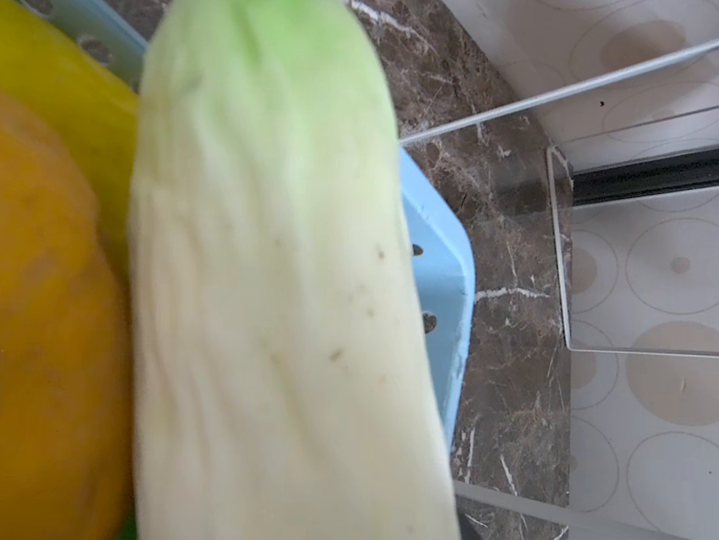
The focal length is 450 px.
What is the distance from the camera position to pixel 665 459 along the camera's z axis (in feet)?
1.697

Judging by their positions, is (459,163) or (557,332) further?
(557,332)

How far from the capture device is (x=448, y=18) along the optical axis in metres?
0.344

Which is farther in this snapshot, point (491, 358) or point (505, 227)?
point (505, 227)

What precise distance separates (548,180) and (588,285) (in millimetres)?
170

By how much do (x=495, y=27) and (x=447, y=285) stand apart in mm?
298

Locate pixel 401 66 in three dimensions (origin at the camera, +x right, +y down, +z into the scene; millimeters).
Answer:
(25, -119, 291)

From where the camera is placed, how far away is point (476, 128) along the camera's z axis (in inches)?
14.52

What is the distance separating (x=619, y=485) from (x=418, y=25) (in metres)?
0.513

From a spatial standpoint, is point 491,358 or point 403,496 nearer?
point 403,496

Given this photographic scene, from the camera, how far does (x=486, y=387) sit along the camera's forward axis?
360 mm

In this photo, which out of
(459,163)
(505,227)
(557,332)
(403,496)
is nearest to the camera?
(403,496)

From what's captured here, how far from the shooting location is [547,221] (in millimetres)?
488

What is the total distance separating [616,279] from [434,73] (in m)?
0.388

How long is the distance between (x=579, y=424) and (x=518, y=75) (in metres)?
0.391

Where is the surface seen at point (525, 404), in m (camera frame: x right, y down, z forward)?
(0.147, 0.114, 0.417)

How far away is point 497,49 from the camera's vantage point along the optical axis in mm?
401

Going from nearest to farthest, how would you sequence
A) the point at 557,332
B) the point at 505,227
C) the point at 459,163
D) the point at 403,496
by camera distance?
the point at 403,496 < the point at 459,163 < the point at 505,227 < the point at 557,332

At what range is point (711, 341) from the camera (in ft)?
1.689

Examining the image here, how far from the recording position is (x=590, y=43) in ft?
1.304

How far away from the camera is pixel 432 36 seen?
325mm

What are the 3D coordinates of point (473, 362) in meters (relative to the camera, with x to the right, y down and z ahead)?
(0.083, 0.066, 0.345)

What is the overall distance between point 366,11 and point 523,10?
166 mm
